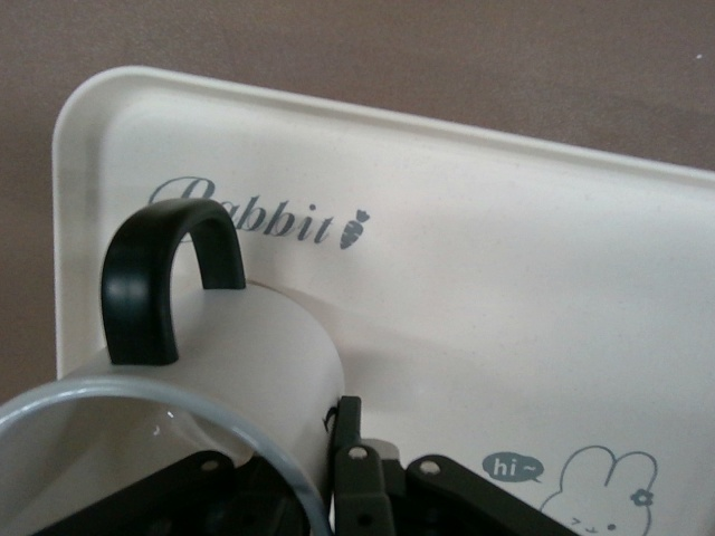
Does the camera see the surface at column 623, row 216 from a shorter distance than the surface at column 273, row 370? Answer: No
Let me know the depth of the surface at column 3, row 332. Answer in a sentence. Answer: The z-distance from the camera to the surface at column 3, row 332 is 7.6 inches.
Tell me the distance from the viewpoint to the surface at column 250, row 144. Answer in a sentence. Answer: The range from the camera to the surface at column 250, row 144 is 6.3 inches.
What's the depth of the surface at column 593, row 418 in this frame? Answer in a sentence. Answer: The surface at column 593, row 418 is at a depth of 7.2 inches.
The surface at column 342, row 317 to the surface at column 250, row 144, how far? Answer in a sentence. Answer: Taking depth into account, the surface at column 342, row 317 and the surface at column 250, row 144 are 3.0 inches apart.
